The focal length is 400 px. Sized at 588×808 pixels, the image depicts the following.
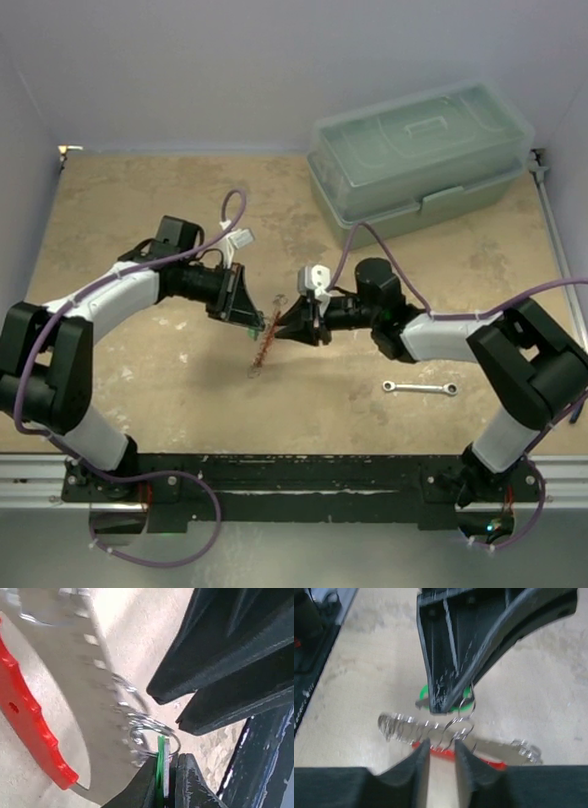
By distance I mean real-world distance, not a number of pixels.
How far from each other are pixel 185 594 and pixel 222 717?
0.17 m

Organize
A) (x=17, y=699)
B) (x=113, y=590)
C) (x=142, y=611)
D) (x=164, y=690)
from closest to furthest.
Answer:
(x=164, y=690) → (x=17, y=699) → (x=113, y=590) → (x=142, y=611)

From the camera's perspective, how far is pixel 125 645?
0.898 ft

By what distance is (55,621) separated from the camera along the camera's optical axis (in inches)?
6.20

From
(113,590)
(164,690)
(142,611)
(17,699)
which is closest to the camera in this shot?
(164,690)

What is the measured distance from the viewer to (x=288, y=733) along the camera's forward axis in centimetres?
44.6

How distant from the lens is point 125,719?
0.594 feet

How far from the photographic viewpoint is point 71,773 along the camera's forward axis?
226 mm

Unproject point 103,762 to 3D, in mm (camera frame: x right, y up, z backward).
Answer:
(-22, -33, -211)

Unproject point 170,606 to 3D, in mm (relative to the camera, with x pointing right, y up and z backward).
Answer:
(19, 70, -303)

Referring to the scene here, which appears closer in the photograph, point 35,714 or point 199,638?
point 199,638

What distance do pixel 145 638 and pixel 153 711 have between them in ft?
0.18

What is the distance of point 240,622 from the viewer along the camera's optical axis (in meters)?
0.14

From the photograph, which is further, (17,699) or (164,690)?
(17,699)

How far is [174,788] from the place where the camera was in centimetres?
10.7

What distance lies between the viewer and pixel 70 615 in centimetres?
15.4

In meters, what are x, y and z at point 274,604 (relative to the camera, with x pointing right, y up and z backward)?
(0.044, 0.032, -0.133)

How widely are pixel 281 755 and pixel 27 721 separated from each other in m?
0.32

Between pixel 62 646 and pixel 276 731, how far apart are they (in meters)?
0.32

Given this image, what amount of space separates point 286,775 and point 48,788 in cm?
30.2

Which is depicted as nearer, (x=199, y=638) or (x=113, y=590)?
(x=199, y=638)

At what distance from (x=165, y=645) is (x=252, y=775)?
180mm

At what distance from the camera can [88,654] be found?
16.4 centimetres
